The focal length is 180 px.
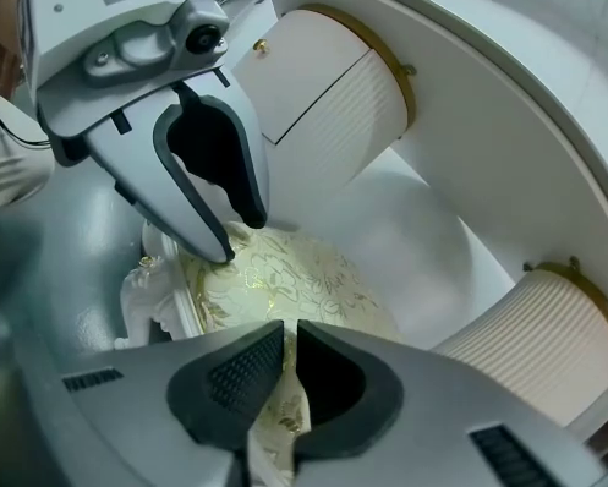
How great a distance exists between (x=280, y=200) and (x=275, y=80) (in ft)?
0.712

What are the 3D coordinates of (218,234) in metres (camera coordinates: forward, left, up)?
(0.097, 0.048, 0.005)

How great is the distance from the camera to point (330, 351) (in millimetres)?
81

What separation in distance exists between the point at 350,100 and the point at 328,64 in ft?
0.229

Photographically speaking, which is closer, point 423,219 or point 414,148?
point 414,148

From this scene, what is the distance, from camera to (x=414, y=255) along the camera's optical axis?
0.598m

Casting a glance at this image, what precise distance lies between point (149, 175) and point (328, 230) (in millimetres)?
720

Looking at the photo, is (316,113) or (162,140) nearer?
(162,140)

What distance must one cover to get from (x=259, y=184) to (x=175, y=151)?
3.09 inches

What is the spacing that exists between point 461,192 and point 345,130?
14.68 inches

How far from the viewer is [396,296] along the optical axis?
619 millimetres

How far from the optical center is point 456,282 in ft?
1.713

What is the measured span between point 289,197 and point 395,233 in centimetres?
45.7

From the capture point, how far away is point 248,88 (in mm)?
245

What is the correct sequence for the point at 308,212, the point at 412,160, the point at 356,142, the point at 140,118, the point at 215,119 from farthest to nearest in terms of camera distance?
1. the point at 412,160
2. the point at 308,212
3. the point at 356,142
4. the point at 215,119
5. the point at 140,118

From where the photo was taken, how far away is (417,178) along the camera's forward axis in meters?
0.599

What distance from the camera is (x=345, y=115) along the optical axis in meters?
0.268

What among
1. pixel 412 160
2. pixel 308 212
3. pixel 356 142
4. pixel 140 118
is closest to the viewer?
pixel 140 118

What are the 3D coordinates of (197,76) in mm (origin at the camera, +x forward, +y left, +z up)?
(74, 62, 98)

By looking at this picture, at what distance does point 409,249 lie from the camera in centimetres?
60.8

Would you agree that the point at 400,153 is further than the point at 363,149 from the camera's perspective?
Yes

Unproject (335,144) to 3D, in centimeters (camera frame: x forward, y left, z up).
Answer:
(30.3, -5.9, 17.6)

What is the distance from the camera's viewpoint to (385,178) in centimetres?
65.7
